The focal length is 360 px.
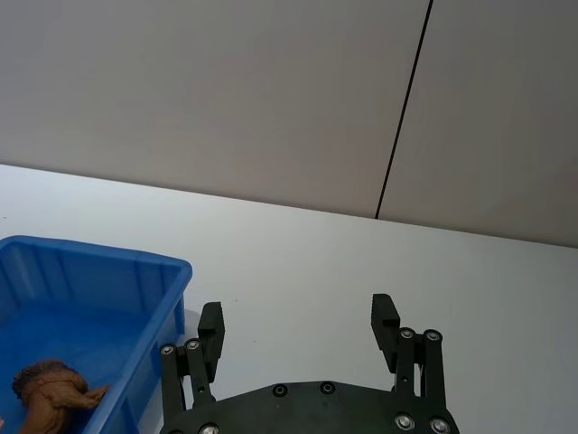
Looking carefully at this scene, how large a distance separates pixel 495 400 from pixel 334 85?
1.279 feet

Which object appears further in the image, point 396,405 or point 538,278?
point 538,278

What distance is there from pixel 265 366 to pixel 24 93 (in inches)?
20.91

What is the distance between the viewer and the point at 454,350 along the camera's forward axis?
35.4 centimetres

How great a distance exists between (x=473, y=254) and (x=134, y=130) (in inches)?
20.78

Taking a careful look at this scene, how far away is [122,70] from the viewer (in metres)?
0.491

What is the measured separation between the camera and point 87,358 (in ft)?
1.002

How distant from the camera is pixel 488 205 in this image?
0.525m

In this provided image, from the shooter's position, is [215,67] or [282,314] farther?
[215,67]

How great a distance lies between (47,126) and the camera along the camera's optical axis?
0.547 metres

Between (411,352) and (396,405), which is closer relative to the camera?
(396,405)

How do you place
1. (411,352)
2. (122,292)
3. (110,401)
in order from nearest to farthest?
(411,352) → (110,401) → (122,292)

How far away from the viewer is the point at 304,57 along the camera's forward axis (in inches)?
17.91

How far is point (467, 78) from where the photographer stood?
44.2 centimetres

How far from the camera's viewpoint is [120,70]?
491mm

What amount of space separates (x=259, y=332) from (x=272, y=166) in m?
0.265

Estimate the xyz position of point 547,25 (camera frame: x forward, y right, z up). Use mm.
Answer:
(404, 298, 219)

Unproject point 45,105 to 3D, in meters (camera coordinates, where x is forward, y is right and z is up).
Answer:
(0.530, -0.364, 0.169)

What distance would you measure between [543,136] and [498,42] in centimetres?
14.0

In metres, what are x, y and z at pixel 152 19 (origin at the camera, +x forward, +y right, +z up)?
(0.454, -0.174, 0.255)

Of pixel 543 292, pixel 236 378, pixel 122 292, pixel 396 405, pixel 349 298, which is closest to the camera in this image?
pixel 396 405

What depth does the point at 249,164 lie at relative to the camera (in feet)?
1.773

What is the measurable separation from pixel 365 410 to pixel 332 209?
0.463 meters
